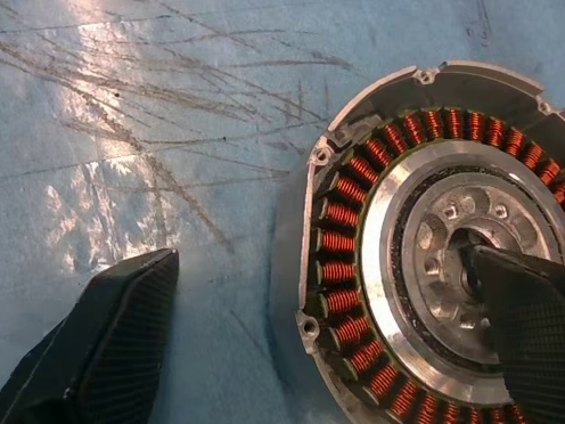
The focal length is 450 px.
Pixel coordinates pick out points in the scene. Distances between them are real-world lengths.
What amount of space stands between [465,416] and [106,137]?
0.109 m

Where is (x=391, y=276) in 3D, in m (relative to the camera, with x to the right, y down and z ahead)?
(0.025, 0.015, 0.104)

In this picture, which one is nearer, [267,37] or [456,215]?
[456,215]

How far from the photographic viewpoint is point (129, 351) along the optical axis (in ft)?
0.236

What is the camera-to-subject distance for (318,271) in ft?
0.326

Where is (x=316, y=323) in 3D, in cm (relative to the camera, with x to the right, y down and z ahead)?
(0.7, 2.3, 9.3)

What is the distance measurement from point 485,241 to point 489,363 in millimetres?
29

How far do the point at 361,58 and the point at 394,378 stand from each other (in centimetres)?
9.5

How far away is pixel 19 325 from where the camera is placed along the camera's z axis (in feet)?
0.322

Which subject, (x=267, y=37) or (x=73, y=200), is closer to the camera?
(x=73, y=200)

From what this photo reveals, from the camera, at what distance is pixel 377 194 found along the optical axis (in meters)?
0.107

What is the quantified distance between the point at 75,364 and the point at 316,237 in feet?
0.182

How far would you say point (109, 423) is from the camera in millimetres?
65

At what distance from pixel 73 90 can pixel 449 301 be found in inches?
4.20

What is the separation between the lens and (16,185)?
0.342 feet

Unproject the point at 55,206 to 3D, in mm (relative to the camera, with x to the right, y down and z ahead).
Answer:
(-54, -1, 106)

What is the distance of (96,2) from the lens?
12.0cm

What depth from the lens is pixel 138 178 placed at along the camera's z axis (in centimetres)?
11.3

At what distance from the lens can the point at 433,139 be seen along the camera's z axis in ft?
0.374

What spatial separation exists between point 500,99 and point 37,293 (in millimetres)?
125

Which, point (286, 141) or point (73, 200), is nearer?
point (73, 200)
